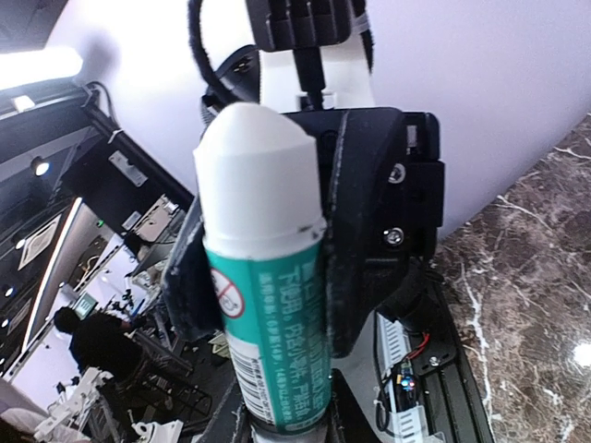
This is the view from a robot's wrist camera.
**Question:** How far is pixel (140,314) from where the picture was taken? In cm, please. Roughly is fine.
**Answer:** 311cm.

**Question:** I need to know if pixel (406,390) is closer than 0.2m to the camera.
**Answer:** No.

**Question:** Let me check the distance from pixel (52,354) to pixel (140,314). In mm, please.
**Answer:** 1099mm.

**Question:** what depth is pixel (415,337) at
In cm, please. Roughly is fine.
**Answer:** 46cm.

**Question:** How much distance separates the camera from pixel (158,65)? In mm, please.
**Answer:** 517mm.

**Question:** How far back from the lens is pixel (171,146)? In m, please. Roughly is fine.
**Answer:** 0.60m.

